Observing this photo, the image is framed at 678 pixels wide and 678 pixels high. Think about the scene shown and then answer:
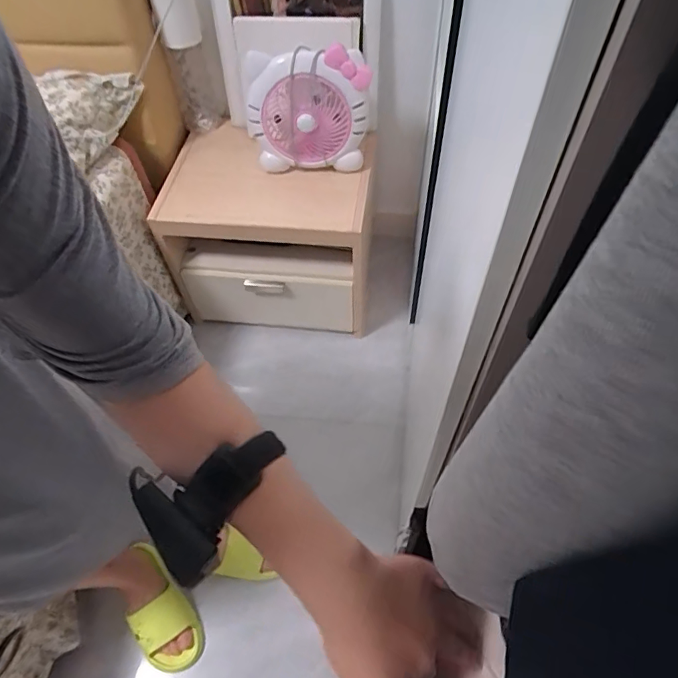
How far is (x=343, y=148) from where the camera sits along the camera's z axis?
1.09 metres

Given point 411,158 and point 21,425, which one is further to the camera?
point 411,158

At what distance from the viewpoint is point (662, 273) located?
0.274 feet

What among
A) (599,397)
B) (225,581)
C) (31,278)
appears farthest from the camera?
(225,581)

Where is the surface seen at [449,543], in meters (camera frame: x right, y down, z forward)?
(0.053, 0.097, 0.235)

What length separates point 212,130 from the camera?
4.065ft

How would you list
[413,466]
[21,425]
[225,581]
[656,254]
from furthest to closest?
1. [413,466]
2. [225,581]
3. [21,425]
4. [656,254]

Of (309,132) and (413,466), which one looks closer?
(309,132)

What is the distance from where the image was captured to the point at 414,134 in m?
1.41

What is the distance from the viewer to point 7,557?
62.3 cm

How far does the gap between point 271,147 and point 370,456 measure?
2.535 ft

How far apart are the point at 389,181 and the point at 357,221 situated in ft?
2.13

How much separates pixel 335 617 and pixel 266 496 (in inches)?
3.33

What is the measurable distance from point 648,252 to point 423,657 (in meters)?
0.34

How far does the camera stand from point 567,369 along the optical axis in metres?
0.11

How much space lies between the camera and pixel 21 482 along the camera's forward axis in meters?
0.58

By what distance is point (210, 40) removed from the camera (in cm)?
110.0

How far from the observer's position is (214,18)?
1.06 m

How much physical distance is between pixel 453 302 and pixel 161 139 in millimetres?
809

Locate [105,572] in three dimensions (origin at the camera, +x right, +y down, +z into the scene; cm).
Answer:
(-42.9, 42.9, 90.5)

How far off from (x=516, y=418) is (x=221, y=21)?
3.890 ft

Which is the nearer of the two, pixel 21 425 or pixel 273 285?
pixel 21 425

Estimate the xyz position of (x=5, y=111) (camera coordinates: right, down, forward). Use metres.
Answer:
(-0.146, -0.100, 0.216)
